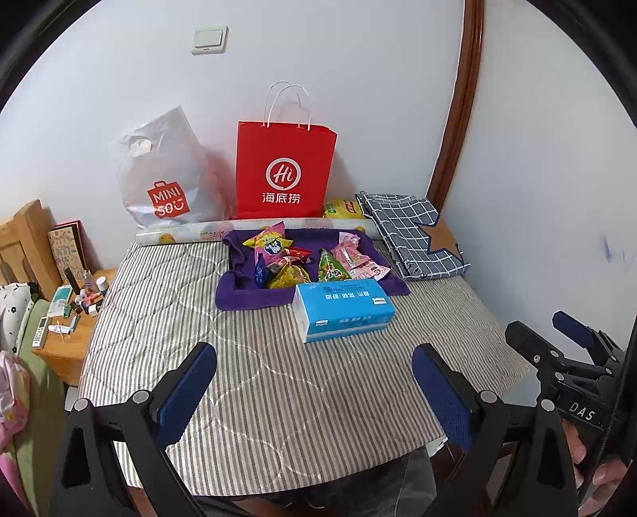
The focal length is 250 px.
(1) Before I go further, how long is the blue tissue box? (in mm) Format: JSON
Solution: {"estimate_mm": 165}
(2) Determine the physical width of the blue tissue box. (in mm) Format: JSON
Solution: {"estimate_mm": 93}
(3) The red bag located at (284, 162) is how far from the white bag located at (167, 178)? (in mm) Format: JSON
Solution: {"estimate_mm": 274}
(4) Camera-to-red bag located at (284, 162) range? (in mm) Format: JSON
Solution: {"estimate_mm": 530}
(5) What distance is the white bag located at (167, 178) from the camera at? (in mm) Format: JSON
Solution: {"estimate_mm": 435}
